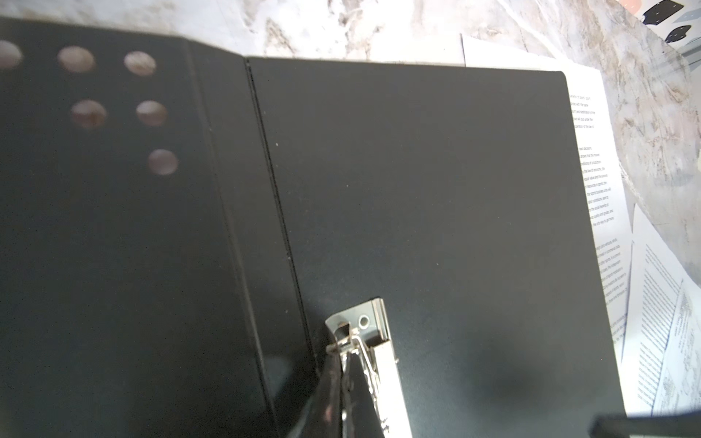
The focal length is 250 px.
### Please tell me the depth of the surface at (587,126) as seen from the camera. Tell me briefly.
0.227 meters.

### What distance separates the surface at (190,325) from the camera? Tell me briefly.
0.078 meters or so.

### which is nearer, the surface at (481,370) or the surface at (218,421)
Tell me briefly.
It looks like the surface at (218,421) is nearer.

### Give the depth of the surface at (399,83) relative to the camera. Tell me briefly.
Maybe 0.130 meters.

### please estimate depth for the surface at (561,360)
Tell me briefly.
It's roughly 0.169 meters from the lens.

